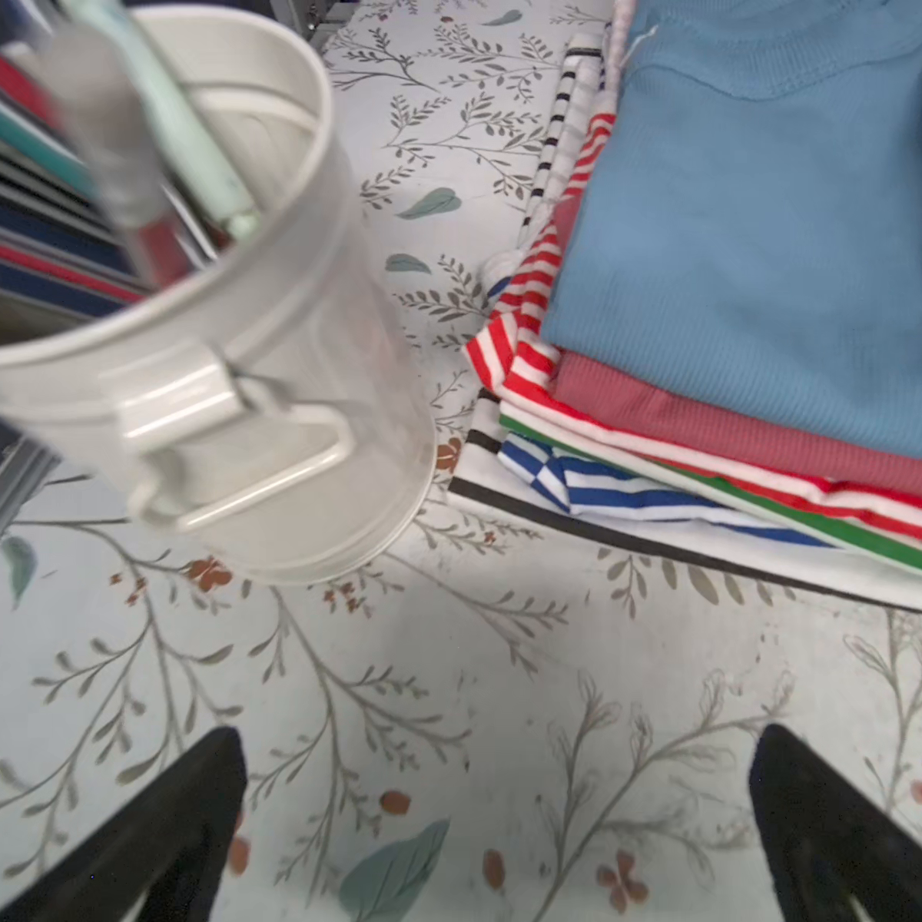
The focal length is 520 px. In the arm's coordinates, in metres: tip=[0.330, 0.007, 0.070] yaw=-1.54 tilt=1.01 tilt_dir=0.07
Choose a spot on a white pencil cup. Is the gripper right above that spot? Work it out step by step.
White pencil cup: pixel (236, 398)
Spot straight below the gripper: (511, 764)
Gap right in the picture ≈ -0.043 m
Gap up in the picture ≈ 0.049 m
Picture right, in the arm's axes = (cos(yaw), sin(yaw)) = (cos(-1.54), sin(-1.54)) = (0.031, -1.000)
Picture up, in the arm's axes = (-sin(yaw), cos(yaw)) = (1.000, 0.031)
Move = gap right × picture right + gap up × picture up = -0.043 × (0.031, -1.000) + 0.049 × (1.000, 0.031) = (0.048, 0.045) m
New position = tip + move = (0.330, 0.007) + (0.048, 0.045) = (0.378, 0.052) m
Distance to move = √(0.048² + 0.045²) = 0.066 m
Lined up (within 0.02 m)? 0.066 ≥ 0.02, so no
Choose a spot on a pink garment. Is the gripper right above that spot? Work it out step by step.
Pink garment: pixel (595, 389)
Spot straight below the gripper: (511, 764)
Gap right in the picture ≈ 0.028 m
Gap up in the picture ≈ 0.086 m
Picture right, in the arm's axes = (cos(yaw), sin(yaw)) = (cos(-1.54), sin(-1.54)) = (0.031, -1.000)
Picture up, in the arm's axes = (-sin(yaw), cos(yaw)) = (1.000, 0.031)
Move = gap right × picture right + gap up × picture up = 0.028 × (0.031, -1.000) + 0.086 × (1.000, 0.031) = (0.087, -0.025) m
New position = tip + move = (0.330, 0.007) + (0.087, -0.025) = (0.417, -0.018) m
Distance to move = √(0.087² + (-0.025)²) = 0.091 m
Lined up (within 0.02 m)? 0.091 ≥ 0.02, so no
